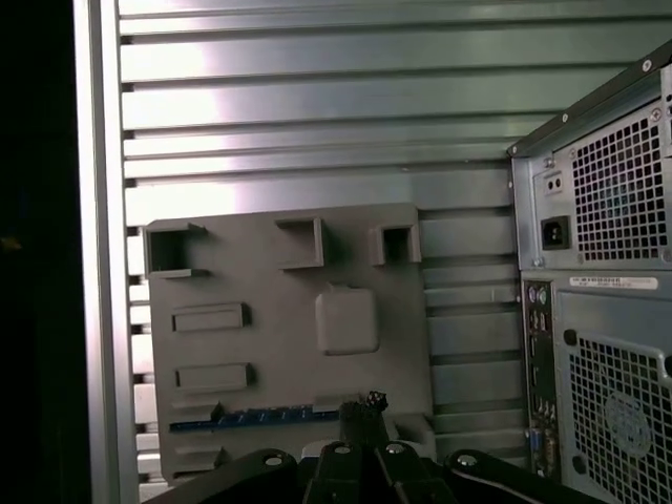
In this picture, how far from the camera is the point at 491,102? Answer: 34.6 cm.
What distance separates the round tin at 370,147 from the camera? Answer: Round tin not found.
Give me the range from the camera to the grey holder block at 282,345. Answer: 32.8 cm.
